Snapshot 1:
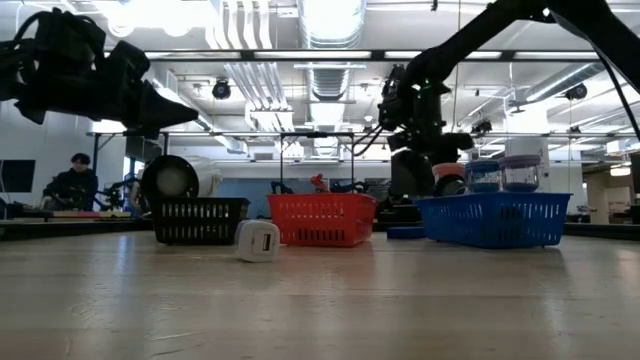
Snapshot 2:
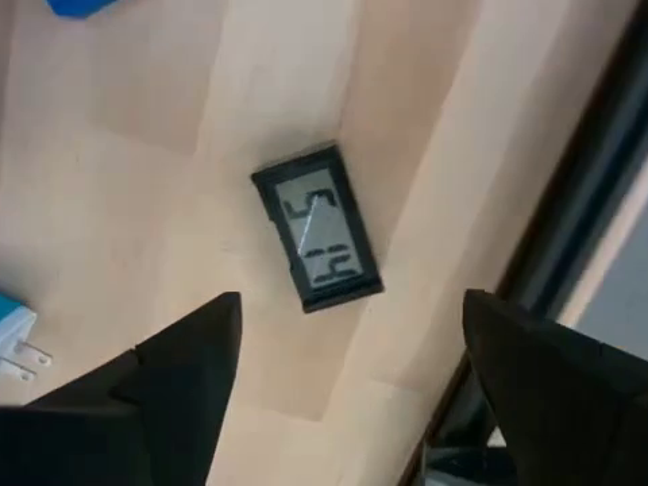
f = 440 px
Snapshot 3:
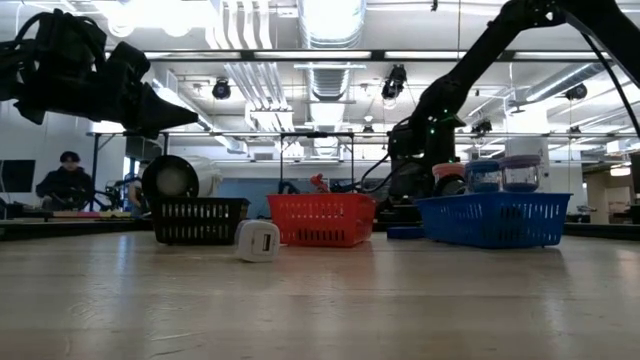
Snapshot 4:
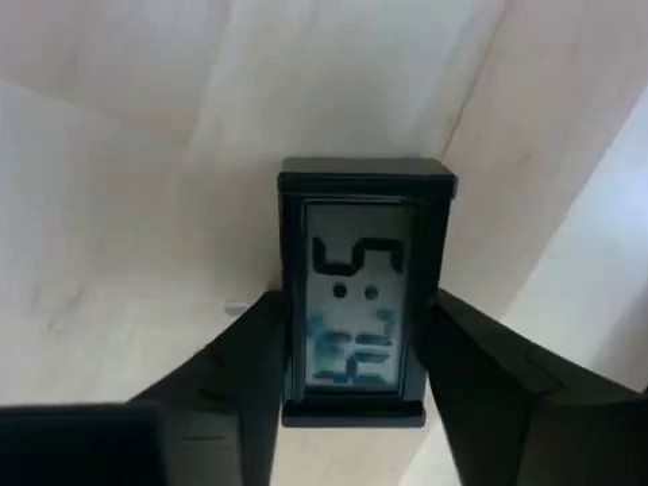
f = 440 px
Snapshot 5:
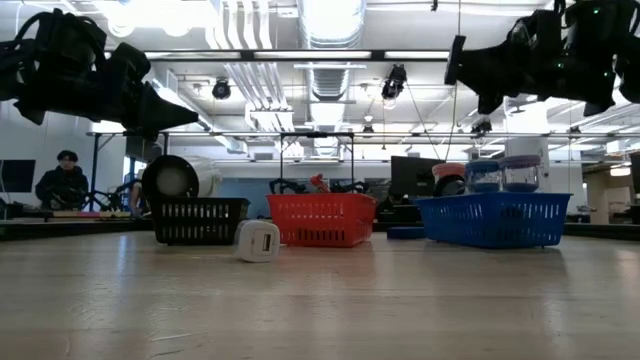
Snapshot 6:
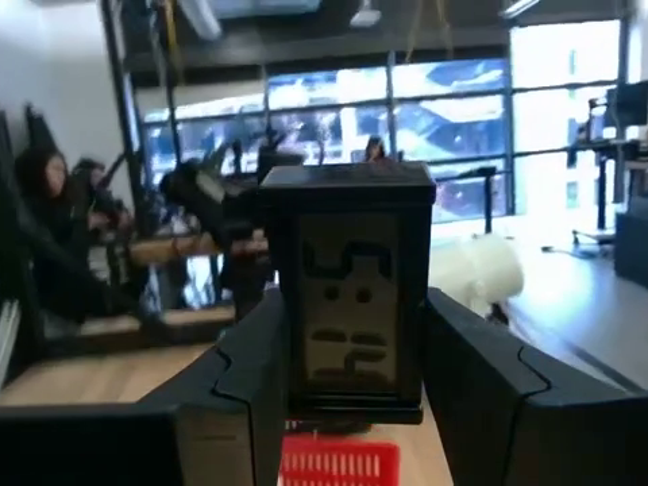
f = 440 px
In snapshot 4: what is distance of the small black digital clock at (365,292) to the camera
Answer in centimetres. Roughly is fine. Approximately 9 cm.
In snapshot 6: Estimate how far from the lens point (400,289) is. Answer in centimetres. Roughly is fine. Maybe 9 cm.
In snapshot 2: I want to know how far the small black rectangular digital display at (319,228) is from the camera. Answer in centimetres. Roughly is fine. 18 cm.
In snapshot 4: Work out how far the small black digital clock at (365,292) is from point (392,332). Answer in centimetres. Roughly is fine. They're about 1 cm apart.
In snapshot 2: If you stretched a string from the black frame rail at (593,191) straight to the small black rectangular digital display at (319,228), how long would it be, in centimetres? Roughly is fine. Approximately 11 cm.
